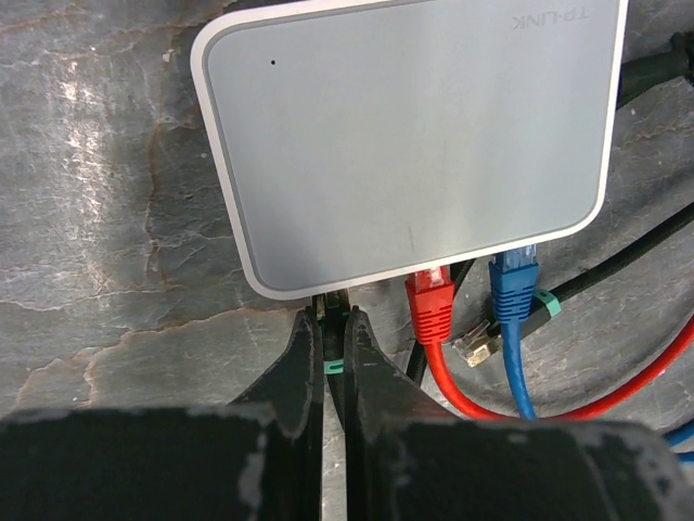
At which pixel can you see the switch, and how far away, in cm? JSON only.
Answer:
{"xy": [408, 141], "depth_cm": 11.3}

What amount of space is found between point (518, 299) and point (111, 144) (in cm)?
12.9

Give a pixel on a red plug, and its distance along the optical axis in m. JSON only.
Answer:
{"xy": [432, 299], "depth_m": 0.144}

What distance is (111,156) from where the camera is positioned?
12.3 centimetres

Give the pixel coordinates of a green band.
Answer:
(333,366)

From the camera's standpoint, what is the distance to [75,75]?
0.114 meters

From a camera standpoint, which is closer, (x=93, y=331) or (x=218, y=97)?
(x=218, y=97)

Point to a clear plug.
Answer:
(476, 345)

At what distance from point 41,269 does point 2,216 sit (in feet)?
0.055

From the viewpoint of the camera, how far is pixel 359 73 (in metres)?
0.104

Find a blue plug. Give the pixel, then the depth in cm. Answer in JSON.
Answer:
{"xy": [514, 284], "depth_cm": 14.9}

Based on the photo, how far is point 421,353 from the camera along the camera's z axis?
0.587ft

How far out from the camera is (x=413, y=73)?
0.349 ft

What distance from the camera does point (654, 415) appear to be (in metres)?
0.264

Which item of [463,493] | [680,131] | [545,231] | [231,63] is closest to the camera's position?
[463,493]

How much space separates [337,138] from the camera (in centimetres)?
11.0

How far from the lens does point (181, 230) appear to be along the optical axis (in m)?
0.137

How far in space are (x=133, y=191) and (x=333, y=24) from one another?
7.0cm

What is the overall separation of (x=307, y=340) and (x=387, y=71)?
0.065 metres

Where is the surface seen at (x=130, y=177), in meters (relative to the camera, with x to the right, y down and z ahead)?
(-0.059, -0.023, 0.127)

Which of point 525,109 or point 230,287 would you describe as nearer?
point 525,109

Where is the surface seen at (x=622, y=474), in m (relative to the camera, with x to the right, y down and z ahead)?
(0.018, 0.014, 0.031)
